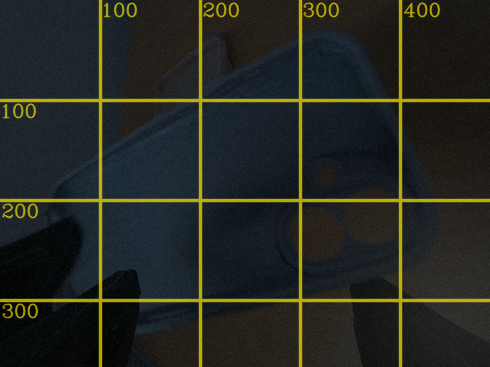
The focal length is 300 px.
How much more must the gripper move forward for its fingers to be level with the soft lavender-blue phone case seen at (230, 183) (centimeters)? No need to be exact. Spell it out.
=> two centimetres
